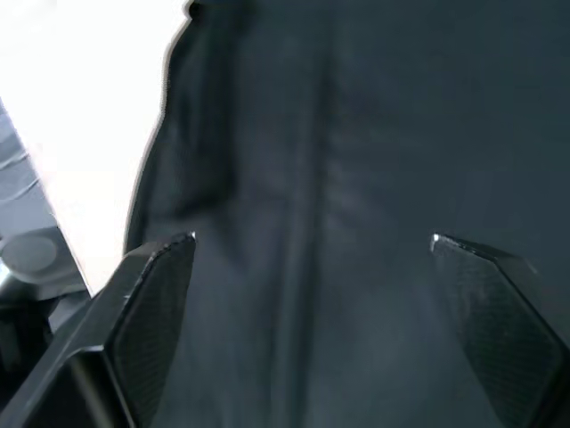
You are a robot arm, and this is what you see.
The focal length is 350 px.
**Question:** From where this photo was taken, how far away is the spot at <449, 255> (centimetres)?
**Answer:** Roughly 9.5cm.

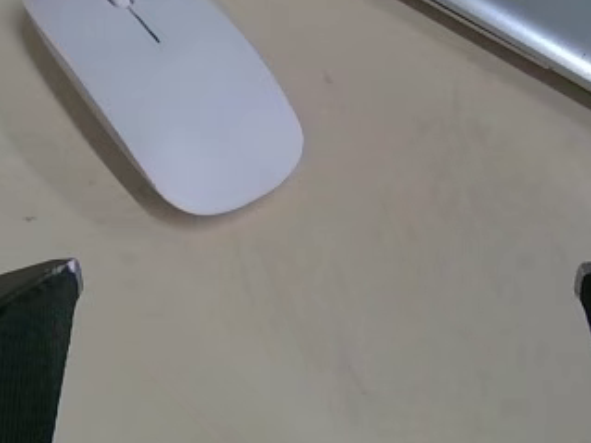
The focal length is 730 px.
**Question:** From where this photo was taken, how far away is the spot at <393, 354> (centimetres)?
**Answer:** Roughly 20.2cm.

